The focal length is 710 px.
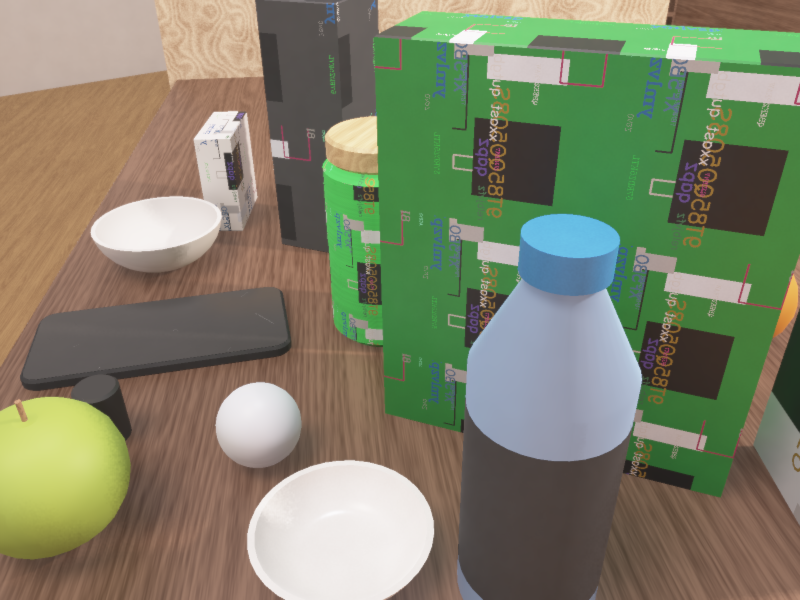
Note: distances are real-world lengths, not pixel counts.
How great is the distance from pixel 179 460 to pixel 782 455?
0.30 metres

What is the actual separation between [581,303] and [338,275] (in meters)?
0.24

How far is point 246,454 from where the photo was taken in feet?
1.13

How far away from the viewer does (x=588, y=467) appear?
233mm

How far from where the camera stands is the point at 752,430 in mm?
385

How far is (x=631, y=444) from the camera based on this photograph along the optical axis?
348mm

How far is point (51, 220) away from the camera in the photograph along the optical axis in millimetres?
2030

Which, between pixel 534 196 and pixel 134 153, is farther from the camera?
pixel 134 153

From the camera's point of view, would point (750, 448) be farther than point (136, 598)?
Yes

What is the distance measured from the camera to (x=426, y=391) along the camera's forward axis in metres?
0.38

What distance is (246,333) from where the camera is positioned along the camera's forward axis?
455 mm

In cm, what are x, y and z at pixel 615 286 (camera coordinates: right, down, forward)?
(9.4, -0.6, 30.8)

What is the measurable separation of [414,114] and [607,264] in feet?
0.41

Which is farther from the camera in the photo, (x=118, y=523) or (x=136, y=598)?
(x=118, y=523)

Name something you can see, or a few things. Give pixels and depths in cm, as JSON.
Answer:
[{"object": "bottle", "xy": [547, 421], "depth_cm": 22.2}, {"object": "box", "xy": [227, 167], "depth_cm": 56.9}]

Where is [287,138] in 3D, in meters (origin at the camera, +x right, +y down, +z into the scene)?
(-0.083, -0.119, 0.524)

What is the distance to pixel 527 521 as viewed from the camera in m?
0.25

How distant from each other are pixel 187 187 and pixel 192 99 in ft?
0.99
